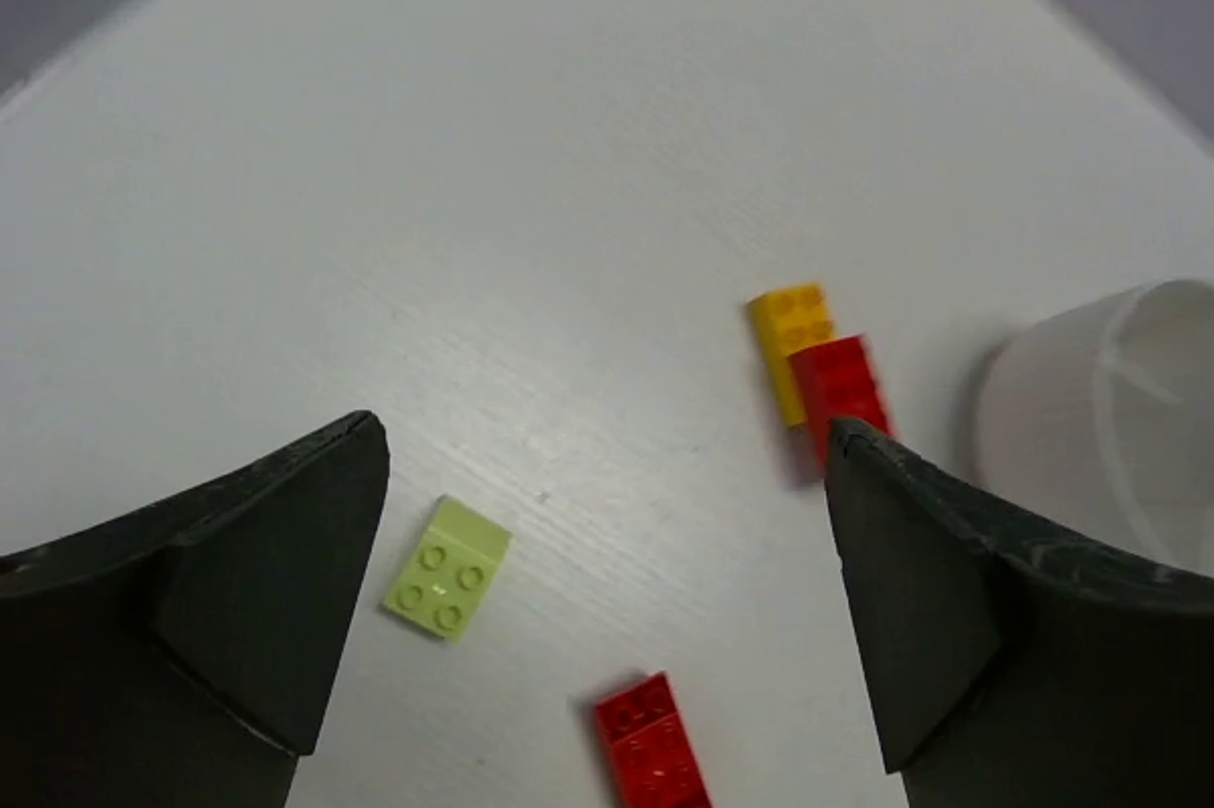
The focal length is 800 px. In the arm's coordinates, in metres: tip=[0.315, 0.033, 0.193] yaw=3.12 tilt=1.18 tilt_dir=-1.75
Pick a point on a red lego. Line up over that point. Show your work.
Red lego: pixel (639, 722)
Spot straight below the gripper: (456, 500)
Gap right in the picture: about 0.075 m
Gap up in the picture: about -0.084 m
Picture right, in the arm's axes = (cos(yaw), sin(yaw)) = (cos(3.12), sin(3.12)) = (-1.000, 0.022)
Picture up, in the arm's axes = (-sin(yaw), cos(yaw)) = (-0.022, -1.000)
Move = gap right * picture right + gap up * picture up = 0.075 * (-1.000, 0.022) + (-0.084) * (-0.022, -1.000) = (-0.073, 0.086) m
New position = tip + move = (0.315, 0.033) + (-0.073, 0.086) = (0.242, 0.119) m
Distance to move = sqrt((-0.073)^2 + 0.086^2) = 0.113 m
Lined up before the move (within 0.02 m)? 0.113 >= 0.02, so no
